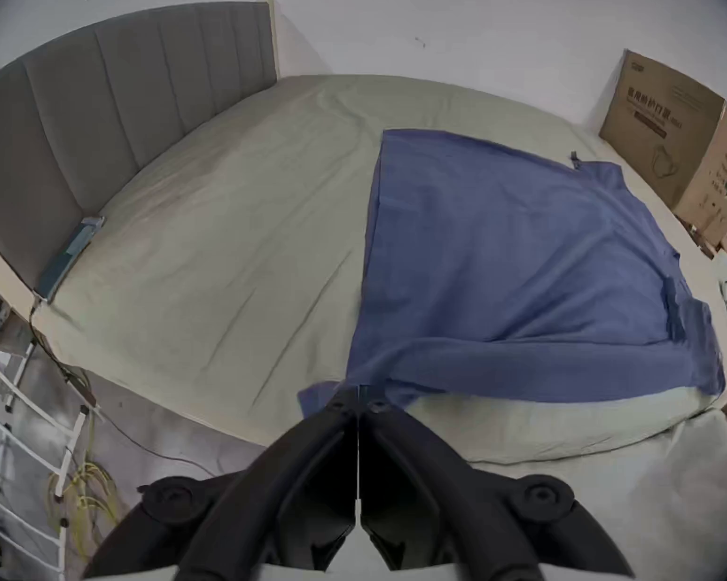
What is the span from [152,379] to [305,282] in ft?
0.516

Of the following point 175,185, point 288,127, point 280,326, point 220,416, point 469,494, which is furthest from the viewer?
point 288,127

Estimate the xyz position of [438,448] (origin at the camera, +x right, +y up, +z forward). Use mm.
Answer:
(22, -46, 67)

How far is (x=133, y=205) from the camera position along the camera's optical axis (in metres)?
0.303

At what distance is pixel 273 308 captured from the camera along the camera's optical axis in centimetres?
21.0

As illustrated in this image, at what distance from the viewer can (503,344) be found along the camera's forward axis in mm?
183

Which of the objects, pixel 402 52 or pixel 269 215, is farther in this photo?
pixel 402 52

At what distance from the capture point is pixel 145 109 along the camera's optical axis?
0.333m

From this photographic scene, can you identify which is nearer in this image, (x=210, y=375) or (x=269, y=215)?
(x=210, y=375)

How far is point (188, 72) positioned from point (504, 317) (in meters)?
0.781

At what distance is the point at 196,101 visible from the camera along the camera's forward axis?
1.530ft

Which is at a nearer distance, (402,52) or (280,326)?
(280,326)

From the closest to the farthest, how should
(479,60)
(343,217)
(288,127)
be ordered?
(343,217), (288,127), (479,60)

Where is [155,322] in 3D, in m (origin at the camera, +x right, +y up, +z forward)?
(-0.187, -0.032, 0.193)

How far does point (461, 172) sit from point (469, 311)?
0.240 meters

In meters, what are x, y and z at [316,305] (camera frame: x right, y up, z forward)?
(-0.038, -0.012, 0.213)

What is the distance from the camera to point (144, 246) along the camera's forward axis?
0.249 meters

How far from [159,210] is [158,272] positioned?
0.130 metres

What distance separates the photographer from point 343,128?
434 millimetres

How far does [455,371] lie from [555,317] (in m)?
0.120

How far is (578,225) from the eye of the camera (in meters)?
0.295

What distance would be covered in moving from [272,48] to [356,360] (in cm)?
114.7

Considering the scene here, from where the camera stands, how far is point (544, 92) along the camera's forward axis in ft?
2.451
